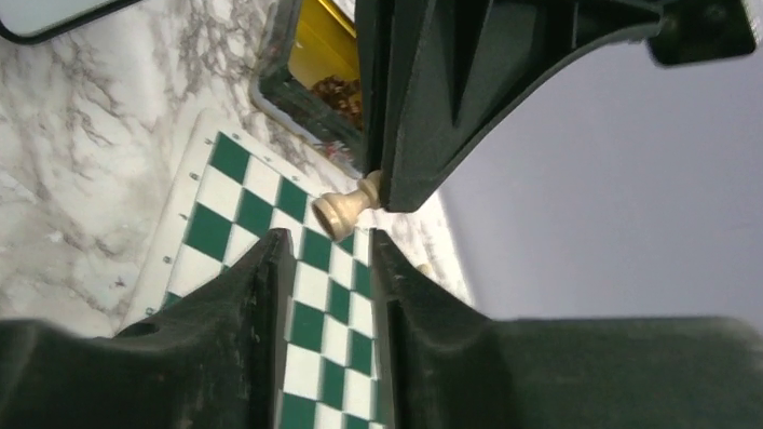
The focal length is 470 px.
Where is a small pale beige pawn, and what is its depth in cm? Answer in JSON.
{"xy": [338, 208], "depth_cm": 14.7}
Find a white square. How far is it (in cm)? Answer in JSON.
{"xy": [303, 360], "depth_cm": 38.2}
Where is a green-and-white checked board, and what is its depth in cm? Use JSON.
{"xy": [243, 195], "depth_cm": 40.1}
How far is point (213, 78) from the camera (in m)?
0.43
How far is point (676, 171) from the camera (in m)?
0.54
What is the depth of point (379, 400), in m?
0.43
